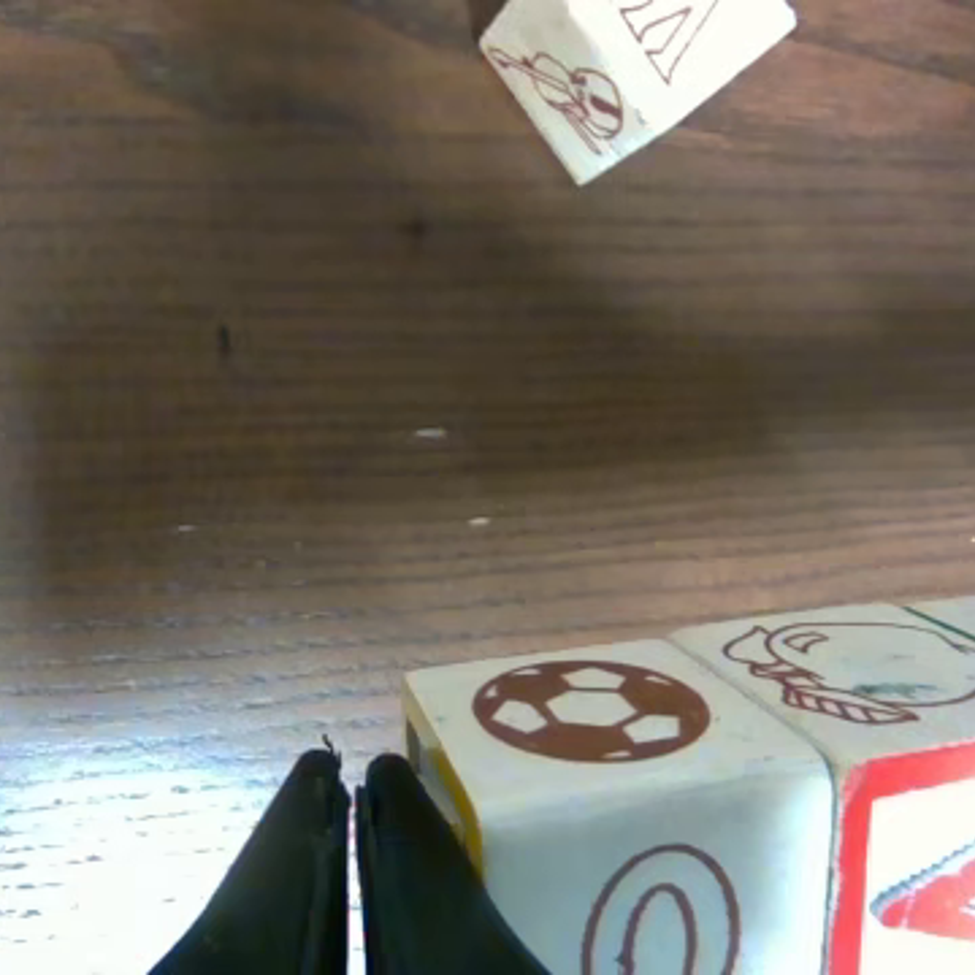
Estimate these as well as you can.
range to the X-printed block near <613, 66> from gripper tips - 10.8 cm
